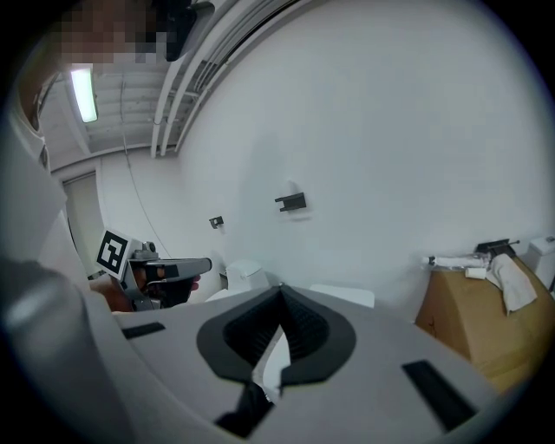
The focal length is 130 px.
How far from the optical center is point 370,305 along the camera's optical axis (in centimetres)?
53.0

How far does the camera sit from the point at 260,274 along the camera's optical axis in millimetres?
1047

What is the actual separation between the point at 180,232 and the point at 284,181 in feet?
7.462

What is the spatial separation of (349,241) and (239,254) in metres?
1.211

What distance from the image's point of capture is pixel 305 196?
0.802 metres

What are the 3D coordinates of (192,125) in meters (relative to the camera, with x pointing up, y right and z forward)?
(1.415, -1.253, 1.402)

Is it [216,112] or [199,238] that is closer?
[216,112]

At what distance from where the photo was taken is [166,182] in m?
1.911

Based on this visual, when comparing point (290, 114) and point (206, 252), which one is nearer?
point (290, 114)

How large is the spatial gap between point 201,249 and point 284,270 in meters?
1.917

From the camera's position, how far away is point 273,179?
2.966ft

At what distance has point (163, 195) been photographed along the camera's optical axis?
1.880m

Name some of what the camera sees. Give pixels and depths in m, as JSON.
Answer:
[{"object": "lid", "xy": [342, 295], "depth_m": 0.666}]

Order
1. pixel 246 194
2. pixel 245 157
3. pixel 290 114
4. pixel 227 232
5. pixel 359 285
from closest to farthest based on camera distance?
pixel 290 114
pixel 359 285
pixel 245 157
pixel 246 194
pixel 227 232

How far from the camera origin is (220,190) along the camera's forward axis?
134.6 centimetres

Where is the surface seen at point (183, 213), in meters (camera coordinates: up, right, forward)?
(0.197, -1.819, 2.148)

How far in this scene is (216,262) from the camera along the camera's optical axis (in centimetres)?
177.3

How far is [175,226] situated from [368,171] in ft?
9.092
